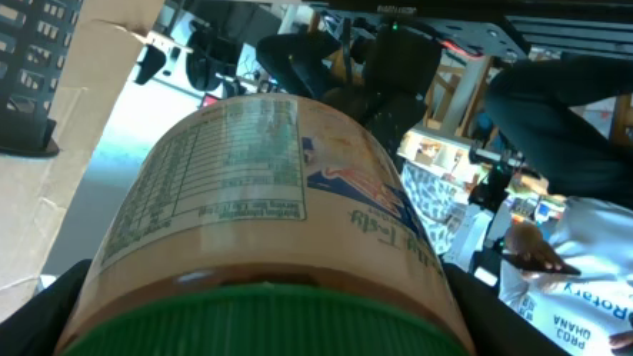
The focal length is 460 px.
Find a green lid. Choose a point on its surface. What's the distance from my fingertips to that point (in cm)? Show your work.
Where the fingertips would meet: pixel (280, 286), depth: about 9.5 cm
Green lid: pixel (265, 328), depth: about 5.7 cm
Ahead = object depth - fingertip depth = 5.7 - 9.5 = -3.8 cm
Right of the fingertips: about -0.2 cm
Down from the fingertips: about -0.9 cm
Straight-line distance = sqrt(ahead^2 + right^2 + down^2) = sqrt((-3.8)^2 + (-0.2)^2 + (-0.9)^2) = 3.9 cm
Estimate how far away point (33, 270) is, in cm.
82.1
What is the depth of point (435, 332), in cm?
6.5
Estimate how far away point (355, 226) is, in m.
0.07
